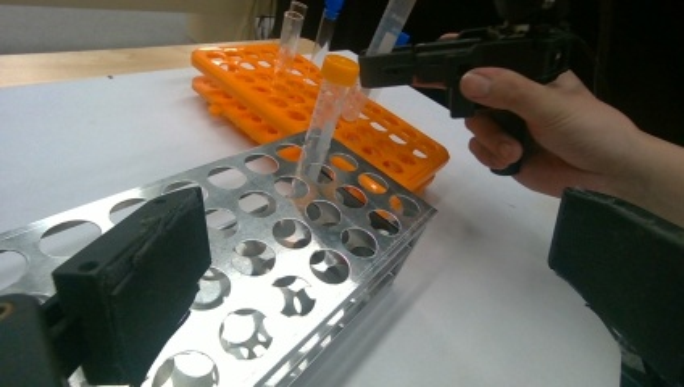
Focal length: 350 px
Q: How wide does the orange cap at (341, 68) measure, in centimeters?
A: 2.0cm
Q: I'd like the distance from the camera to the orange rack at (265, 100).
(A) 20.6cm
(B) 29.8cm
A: (B)
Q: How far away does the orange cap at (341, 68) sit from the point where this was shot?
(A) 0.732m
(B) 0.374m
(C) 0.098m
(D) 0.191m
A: (D)
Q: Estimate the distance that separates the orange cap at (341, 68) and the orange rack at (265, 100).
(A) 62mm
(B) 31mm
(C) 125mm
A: (C)
